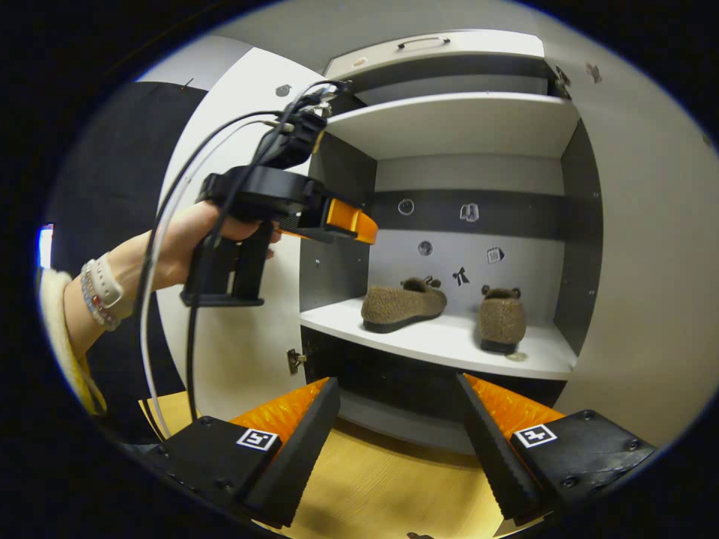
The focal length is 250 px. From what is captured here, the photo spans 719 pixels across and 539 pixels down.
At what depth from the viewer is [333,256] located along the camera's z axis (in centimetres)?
52.6

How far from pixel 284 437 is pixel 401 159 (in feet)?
2.26

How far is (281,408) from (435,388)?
0.48 m

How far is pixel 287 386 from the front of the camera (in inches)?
16.03

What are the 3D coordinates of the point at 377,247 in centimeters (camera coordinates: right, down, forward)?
(4.9, -6.8, 64.1)

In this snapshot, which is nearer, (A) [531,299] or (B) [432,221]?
(A) [531,299]

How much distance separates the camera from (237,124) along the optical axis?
10.00 inches

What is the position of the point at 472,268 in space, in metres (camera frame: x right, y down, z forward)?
(0.262, -0.004, 0.507)

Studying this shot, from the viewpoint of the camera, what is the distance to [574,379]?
0.539 feet

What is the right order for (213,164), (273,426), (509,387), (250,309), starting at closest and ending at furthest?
(273,426) < (213,164) < (250,309) < (509,387)

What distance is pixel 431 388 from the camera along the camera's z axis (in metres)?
0.47

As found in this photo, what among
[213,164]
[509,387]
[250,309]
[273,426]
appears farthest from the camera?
[509,387]

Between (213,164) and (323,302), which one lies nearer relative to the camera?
(213,164)

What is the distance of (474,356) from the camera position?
0.27 metres

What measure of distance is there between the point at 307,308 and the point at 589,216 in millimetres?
554

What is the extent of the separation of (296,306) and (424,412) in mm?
343

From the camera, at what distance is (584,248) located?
0.840 feet

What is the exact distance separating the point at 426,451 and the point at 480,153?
2.660 ft

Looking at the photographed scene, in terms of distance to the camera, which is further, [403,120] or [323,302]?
[323,302]

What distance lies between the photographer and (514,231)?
1.470 feet

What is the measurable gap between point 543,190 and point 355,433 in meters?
0.80

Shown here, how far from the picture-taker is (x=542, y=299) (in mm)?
416

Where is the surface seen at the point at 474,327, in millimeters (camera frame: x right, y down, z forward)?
(211, 123, 393)
